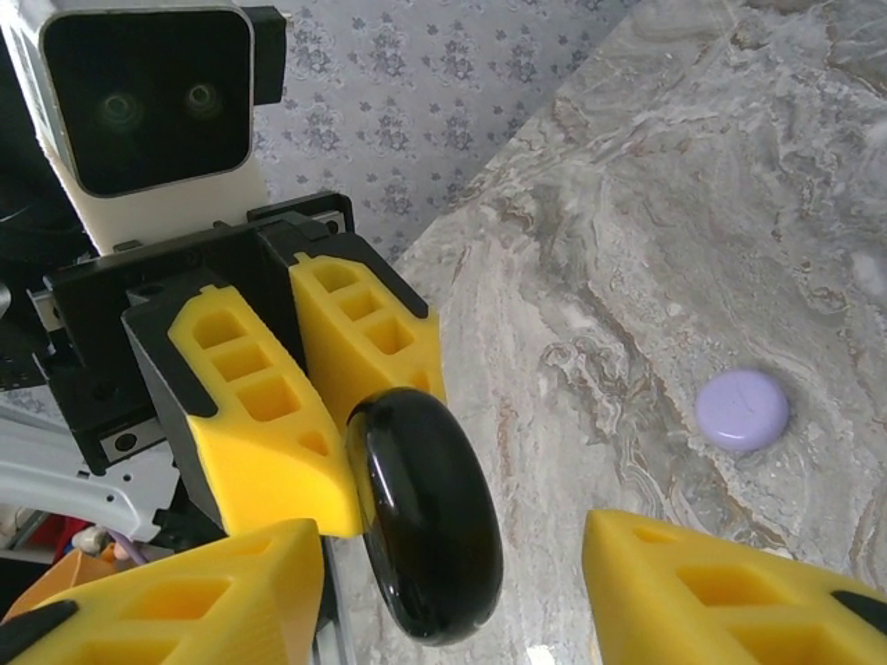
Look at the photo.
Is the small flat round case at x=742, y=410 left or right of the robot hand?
Going by the photo, right.
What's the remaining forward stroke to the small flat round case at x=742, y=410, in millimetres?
The small flat round case at x=742, y=410 is 189 millimetres ahead.
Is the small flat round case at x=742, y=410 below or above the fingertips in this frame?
In the frame, the small flat round case at x=742, y=410 is above the fingertips.
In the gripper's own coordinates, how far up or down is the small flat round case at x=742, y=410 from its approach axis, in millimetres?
The up/down offset of the small flat round case at x=742, y=410 from the tool axis, in the gripper's own frame, is 99 millimetres down.
